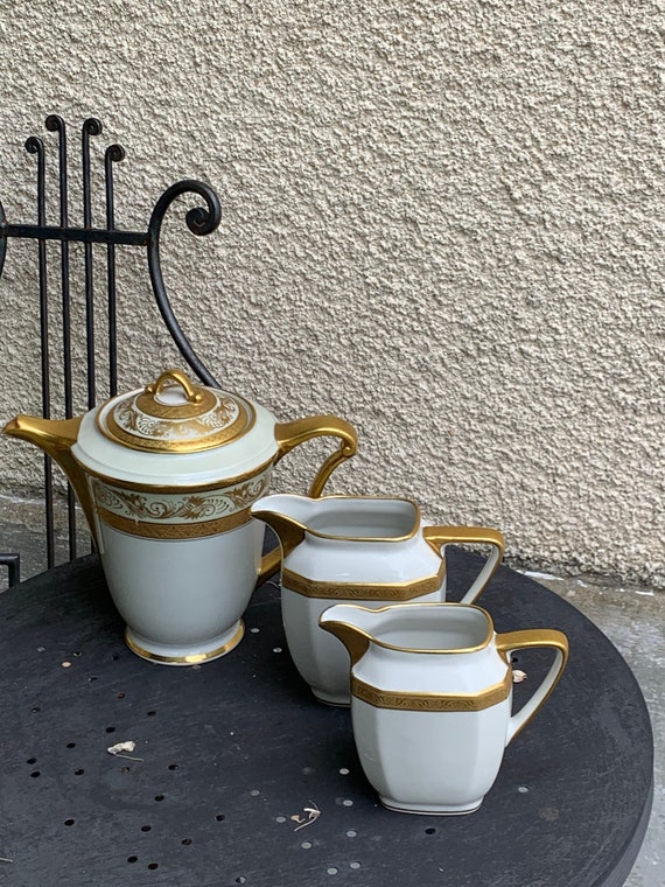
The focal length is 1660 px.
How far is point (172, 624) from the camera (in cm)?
110.5
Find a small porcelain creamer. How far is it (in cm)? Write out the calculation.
Pixel: (356, 570)
Opposite edges: (281, 607), (496, 530)
Size in pixels = sqrt((496 - 281)^2 + (607 - 530)^2) = 228 px
Physical size: about 14.5 cm
Distance from the camera = focal length * physical size / size in pixels = 1660 * 14.5 / 228 = 105.6 cm
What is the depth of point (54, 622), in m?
1.176
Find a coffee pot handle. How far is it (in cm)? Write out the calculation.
Pixel: (321, 477)
Opposite edges: (257, 586), (329, 416)
Size in pixels = sqrt((329 - 257)^2 + (586 - 416)^2) = 185 px
Physical size: about 12.5 cm
Distance from the camera = focal length * physical size / size in pixels = 1660 * 12.5 / 185 = 112.2 cm
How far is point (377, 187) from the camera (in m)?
1.488
